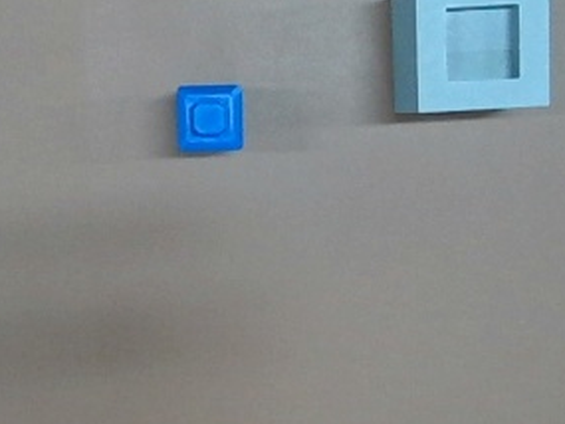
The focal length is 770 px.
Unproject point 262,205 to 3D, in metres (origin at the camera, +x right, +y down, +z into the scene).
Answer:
(-0.017, -0.006, 0.611)

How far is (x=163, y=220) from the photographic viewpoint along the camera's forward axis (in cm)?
60.7

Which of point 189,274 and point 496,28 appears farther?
point 189,274

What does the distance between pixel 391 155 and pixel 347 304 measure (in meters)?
0.124

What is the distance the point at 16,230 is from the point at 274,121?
8.83 inches

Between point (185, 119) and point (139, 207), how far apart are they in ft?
0.347

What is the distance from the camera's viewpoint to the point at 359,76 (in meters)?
0.605

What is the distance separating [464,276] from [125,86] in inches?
12.21

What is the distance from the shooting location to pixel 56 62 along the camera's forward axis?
588 millimetres

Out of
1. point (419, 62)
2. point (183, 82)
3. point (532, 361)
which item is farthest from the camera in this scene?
point (532, 361)

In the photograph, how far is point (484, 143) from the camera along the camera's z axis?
616 mm

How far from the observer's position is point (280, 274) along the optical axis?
0.618 meters

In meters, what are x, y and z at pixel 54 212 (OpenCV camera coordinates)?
(-0.183, 0.001, 0.601)

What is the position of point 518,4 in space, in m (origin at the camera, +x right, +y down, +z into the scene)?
(0.158, -0.140, 0.528)

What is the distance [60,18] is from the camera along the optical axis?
58.4 cm

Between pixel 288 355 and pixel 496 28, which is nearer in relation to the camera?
pixel 496 28

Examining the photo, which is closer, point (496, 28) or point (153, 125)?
point (496, 28)

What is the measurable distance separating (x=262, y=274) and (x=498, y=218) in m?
0.193

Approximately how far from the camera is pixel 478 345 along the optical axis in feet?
2.082

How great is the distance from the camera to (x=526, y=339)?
0.636 metres

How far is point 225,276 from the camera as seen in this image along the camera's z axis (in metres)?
0.615

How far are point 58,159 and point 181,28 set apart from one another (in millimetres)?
142

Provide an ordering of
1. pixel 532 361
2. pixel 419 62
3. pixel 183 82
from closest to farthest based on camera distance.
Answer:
pixel 419 62 → pixel 183 82 → pixel 532 361
